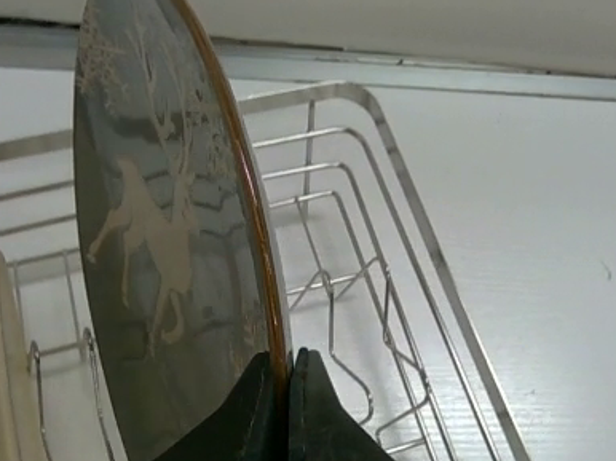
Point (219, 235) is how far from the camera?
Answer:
15.6 cm.
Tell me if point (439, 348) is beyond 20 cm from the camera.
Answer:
Yes.
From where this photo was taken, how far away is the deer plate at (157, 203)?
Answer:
19.5 cm.
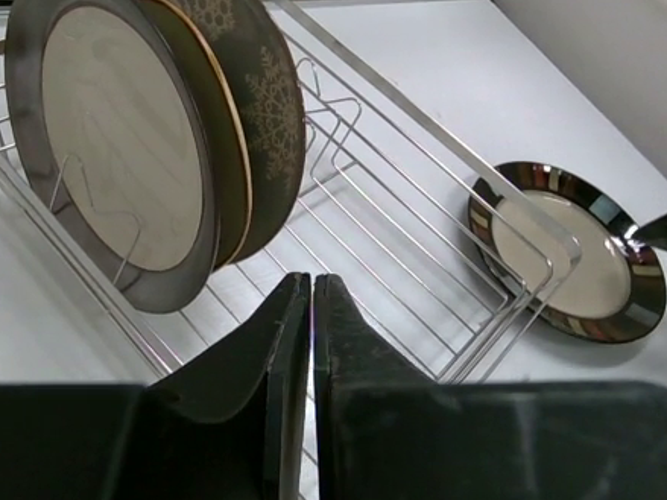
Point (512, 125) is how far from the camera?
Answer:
73.2 cm.
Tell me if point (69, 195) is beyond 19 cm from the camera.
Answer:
Yes.
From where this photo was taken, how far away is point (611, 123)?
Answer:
80.8 cm.
